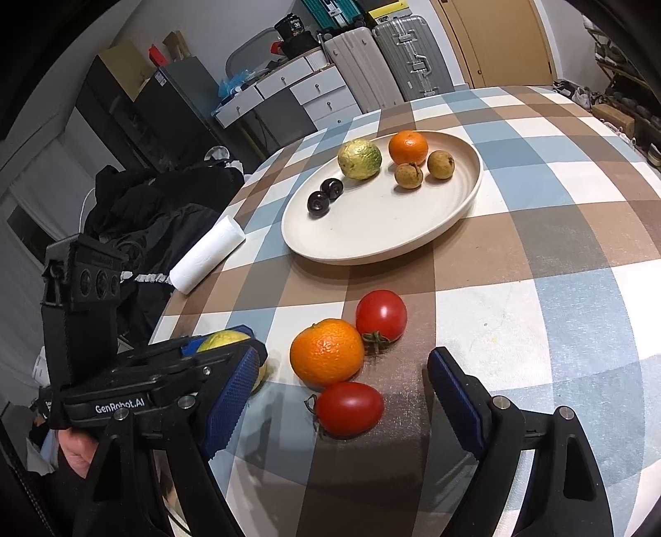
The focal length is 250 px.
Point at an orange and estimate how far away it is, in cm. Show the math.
Position in the image: (326, 353)
Edge pixels: (291, 364), (362, 340)
Apparent size = sqrt((362 - 291)**2 + (364 - 340)**2) = 75 px
True size ~ 4.4 cm
Depth = focal length * true size / apparent size = 250 * 4.4 / 75 = 14.7 cm
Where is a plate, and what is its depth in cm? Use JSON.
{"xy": [379, 220], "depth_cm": 23.7}
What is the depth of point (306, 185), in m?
0.30
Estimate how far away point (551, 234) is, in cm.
14.3
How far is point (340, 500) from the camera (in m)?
0.11
